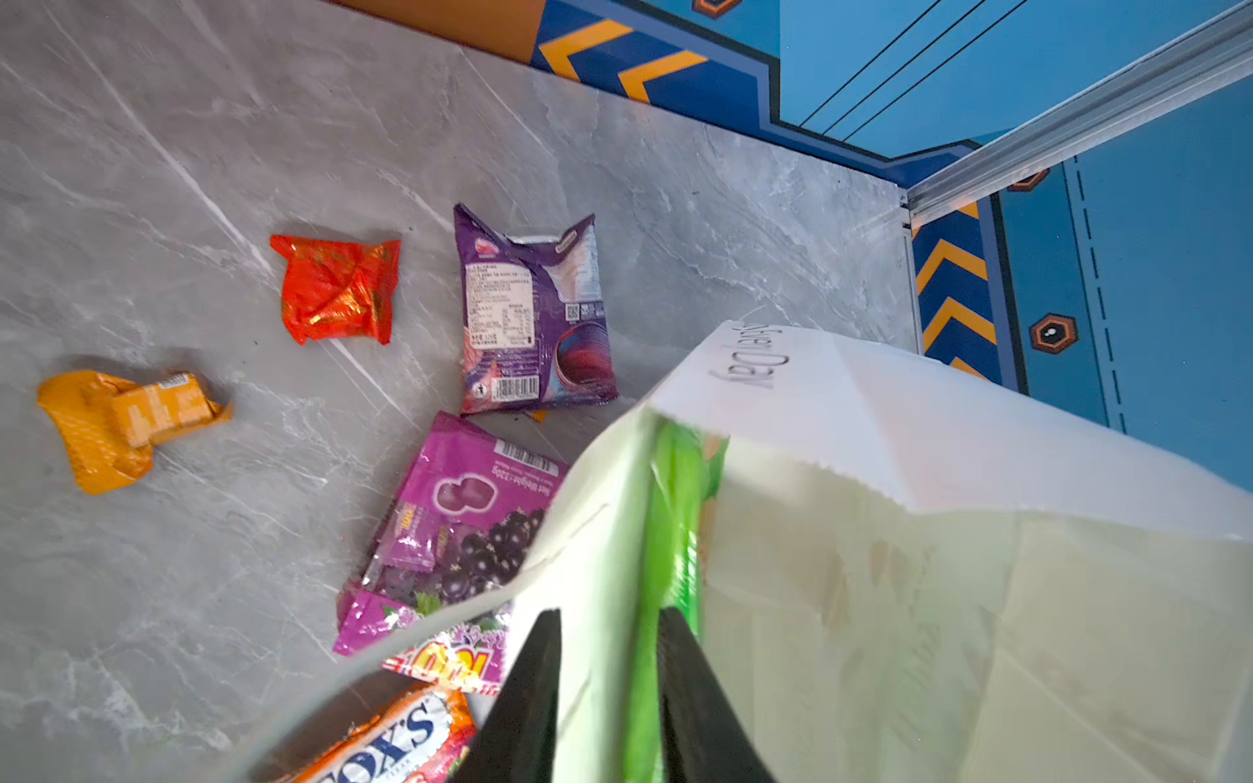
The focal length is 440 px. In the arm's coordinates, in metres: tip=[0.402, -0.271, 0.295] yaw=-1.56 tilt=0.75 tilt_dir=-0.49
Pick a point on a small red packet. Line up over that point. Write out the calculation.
Small red packet: pixel (341, 275)
Going straight down, the gripper lands at: (473, 525)
Error right in the picture ≈ -0.092 m
Error up in the picture ≈ 0.161 m
Picture right, in the arm's axes = (cos(yaw), sin(yaw)) = (cos(-1.56), sin(-1.56)) = (0.011, -1.000)
Picture up, in the arm's axes = (-sin(yaw), cos(yaw)) = (1.000, 0.011)
Move = error right × picture right + error up × picture up = -0.092 × (0.011, -1.000) + 0.161 × (1.000, 0.011) = (0.160, 0.094) m
Target = tip + move = (0.402, -0.271) + (0.160, 0.094) = (0.562, -0.177) m
Distance to move = √(0.160² + 0.094²) = 0.186 m
Lined up already (within 0.02 m)? 0.186 ≥ 0.02, so no
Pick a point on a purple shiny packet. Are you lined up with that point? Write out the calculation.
Purple shiny packet: pixel (537, 333)
Going straight down, the gripper lands at: (473, 525)
Error right in the picture ≈ 0.042 m
Error up in the picture ≈ 0.130 m
Picture right, in the arm's axes = (cos(yaw), sin(yaw)) = (cos(-1.56), sin(-1.56)) = (0.011, -1.000)
Picture up, in the arm's axes = (-sin(yaw), cos(yaw)) = (1.000, 0.011)
Move = error right × picture right + error up × picture up = 0.042 × (0.011, -1.000) + 0.130 × (1.000, 0.011) = (0.130, -0.041) m
Target = tip + move = (0.402, -0.271) + (0.130, -0.041) = (0.532, -0.312) m
Distance to move = √(0.130² + (-0.041)²) = 0.136 m
Lined up (within 0.02 m)? 0.136 ≥ 0.02, so no
